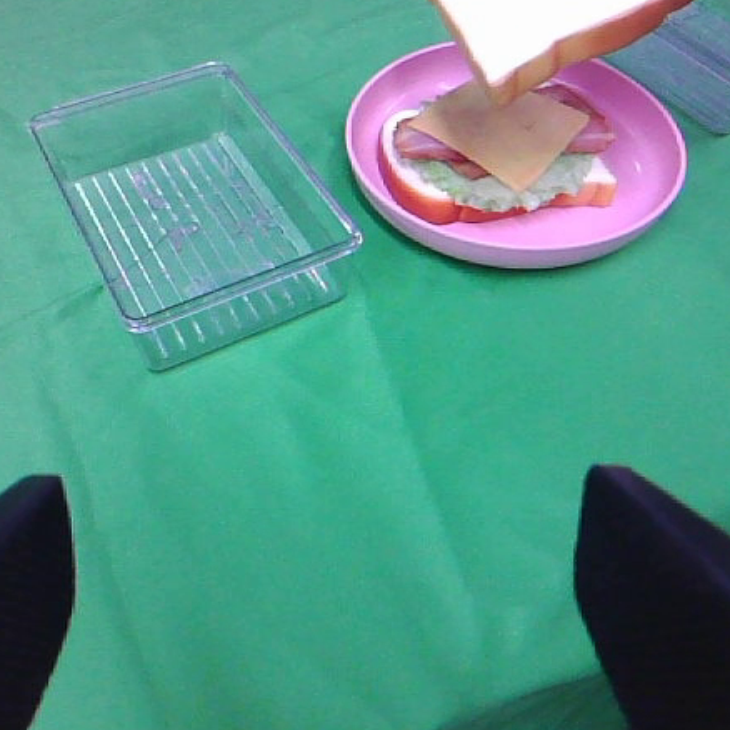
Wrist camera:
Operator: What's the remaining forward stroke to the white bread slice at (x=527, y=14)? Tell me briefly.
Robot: About 0.34m.
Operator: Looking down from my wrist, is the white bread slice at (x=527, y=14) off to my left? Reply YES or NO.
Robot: NO.
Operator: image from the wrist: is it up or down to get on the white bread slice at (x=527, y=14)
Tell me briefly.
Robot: Go up to aim at the white bread slice at (x=527, y=14).
